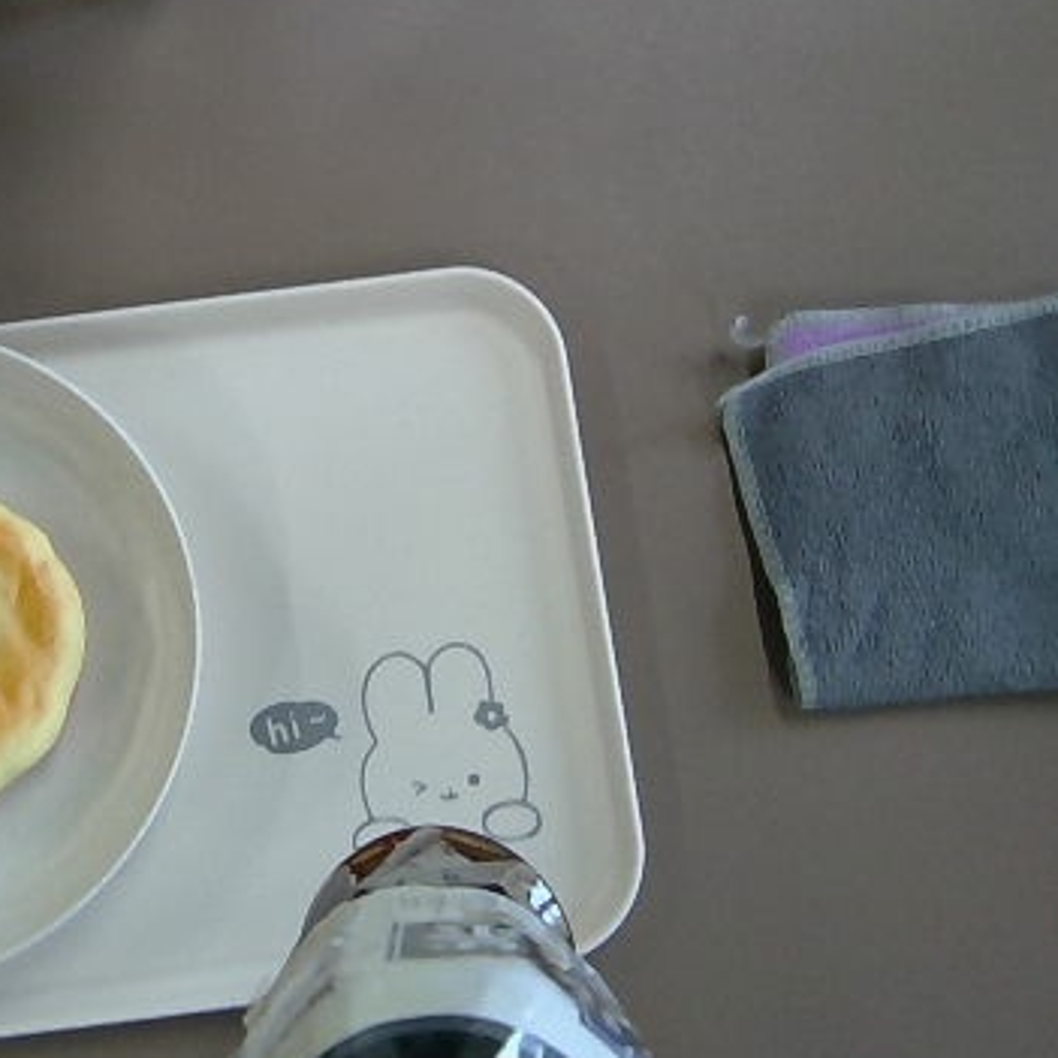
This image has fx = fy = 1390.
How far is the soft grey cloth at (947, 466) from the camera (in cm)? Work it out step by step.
Physical size ≈ 12.7 cm
Edges: (935, 305), (965, 696)
Apparent size = √((965 - 935)² + (696 - 305)²) = 392 px
Depth = focal length · physical size / apparent size = 1390 · 12.7 / 392 = 45.0 cm
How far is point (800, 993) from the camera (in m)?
0.43
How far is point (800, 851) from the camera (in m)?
0.44
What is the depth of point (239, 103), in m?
0.49
